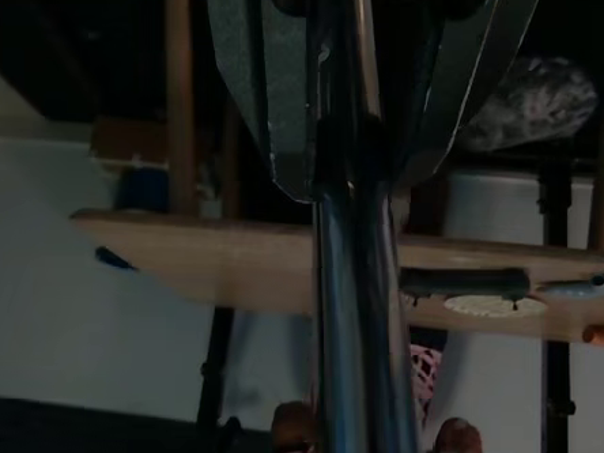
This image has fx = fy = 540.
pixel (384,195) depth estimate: 94 millimetres
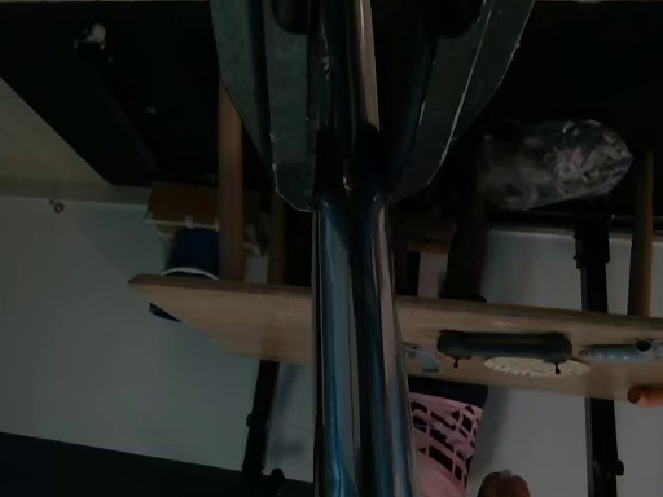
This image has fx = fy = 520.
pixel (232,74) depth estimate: 71 millimetres
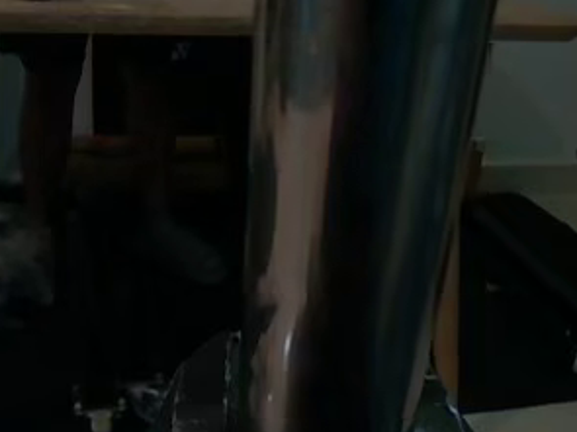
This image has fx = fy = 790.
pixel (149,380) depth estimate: 1109 millimetres
